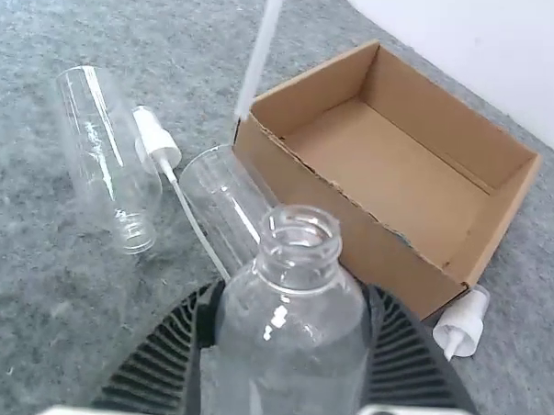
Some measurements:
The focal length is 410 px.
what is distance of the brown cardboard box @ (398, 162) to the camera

0.333 meters

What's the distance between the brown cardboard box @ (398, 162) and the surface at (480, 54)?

0.177 meters

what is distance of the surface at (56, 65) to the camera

0.292 meters

